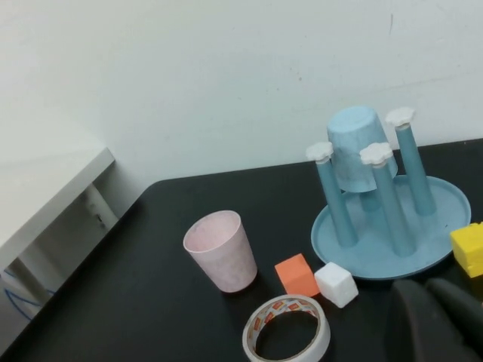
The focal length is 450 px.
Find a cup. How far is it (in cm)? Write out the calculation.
Location: (220, 250)
Endpoints: (206, 215), (233, 293)
Size in the image = sqrt((233 - 206)**2 + (293 - 215)**2) = 83 px
True size ~ 9.9 cm
Distance = focal length * true size / size in the image = 450 * 9.9 / 83 = 53.7 cm
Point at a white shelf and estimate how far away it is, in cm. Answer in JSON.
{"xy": [53, 189], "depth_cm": 90.5}
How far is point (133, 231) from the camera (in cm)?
79.2
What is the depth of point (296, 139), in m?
0.780
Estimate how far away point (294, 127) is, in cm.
76.5
